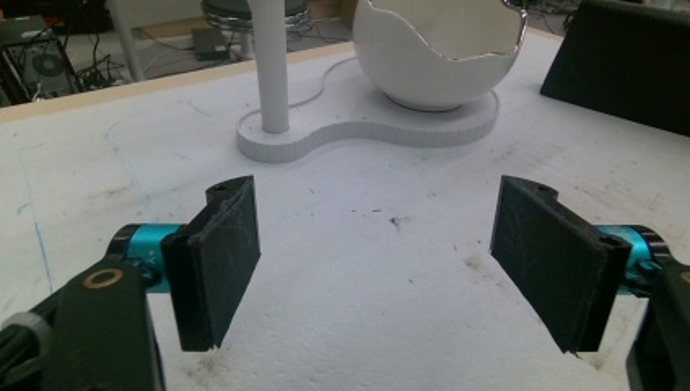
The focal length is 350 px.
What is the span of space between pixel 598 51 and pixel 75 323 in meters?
0.435

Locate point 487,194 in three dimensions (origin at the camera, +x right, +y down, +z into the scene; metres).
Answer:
(0.099, -0.001, 0.246)

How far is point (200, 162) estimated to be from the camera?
252mm

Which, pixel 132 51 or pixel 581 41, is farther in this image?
pixel 132 51

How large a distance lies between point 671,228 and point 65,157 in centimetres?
41.5

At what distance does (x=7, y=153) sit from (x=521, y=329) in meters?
0.340

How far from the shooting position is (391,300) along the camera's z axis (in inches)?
7.02

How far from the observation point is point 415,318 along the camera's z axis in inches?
6.75

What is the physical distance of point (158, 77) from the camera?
175.4cm

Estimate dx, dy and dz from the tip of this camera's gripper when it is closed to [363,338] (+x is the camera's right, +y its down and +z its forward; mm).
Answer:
(-1, 58, 49)

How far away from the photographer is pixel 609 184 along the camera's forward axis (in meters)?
0.265

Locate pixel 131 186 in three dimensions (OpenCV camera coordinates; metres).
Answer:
(-0.139, -0.006, 0.227)

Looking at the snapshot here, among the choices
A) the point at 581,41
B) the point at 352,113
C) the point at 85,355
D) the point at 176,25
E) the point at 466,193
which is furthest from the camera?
the point at 176,25

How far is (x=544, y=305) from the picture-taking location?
0.086 m

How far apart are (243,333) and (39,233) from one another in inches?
5.25

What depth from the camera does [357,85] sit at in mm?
333

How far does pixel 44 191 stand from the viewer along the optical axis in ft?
0.717

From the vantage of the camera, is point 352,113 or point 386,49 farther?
point 352,113

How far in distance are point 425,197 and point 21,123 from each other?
1.024ft

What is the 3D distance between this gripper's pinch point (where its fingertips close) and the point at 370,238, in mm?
97

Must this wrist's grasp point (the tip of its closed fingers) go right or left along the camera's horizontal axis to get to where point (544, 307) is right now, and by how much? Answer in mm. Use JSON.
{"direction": "right", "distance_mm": 39}

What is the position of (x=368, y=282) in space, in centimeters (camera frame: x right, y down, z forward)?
(1.2, 4.5, 18.5)

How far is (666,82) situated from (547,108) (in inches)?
3.87

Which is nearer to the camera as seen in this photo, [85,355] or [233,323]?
[85,355]

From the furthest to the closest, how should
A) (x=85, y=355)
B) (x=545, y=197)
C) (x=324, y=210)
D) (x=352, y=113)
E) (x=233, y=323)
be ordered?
(x=352, y=113), (x=324, y=210), (x=233, y=323), (x=545, y=197), (x=85, y=355)

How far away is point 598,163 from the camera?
0.286 meters

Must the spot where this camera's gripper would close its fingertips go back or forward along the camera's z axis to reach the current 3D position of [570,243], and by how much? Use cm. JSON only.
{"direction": "back", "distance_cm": 3.7}
